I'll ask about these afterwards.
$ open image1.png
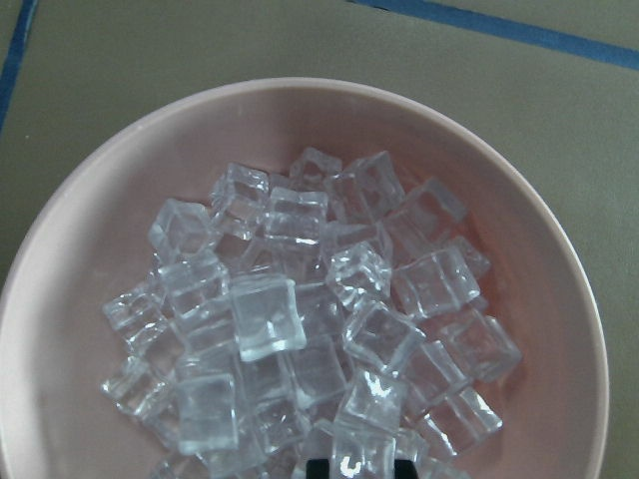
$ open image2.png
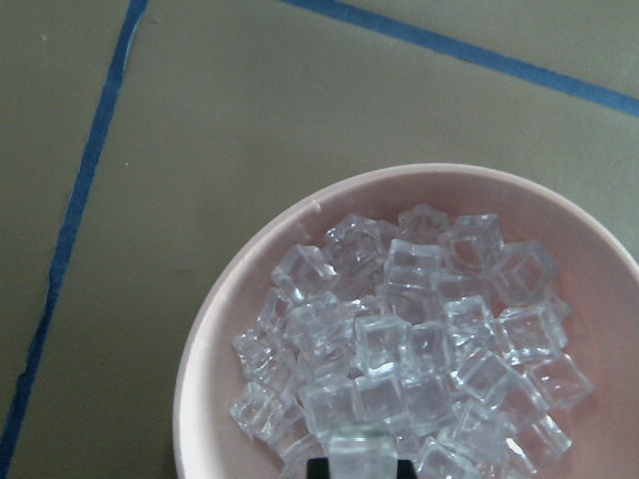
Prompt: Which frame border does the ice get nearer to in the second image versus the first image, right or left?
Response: right

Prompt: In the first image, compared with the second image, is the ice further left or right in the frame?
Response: left

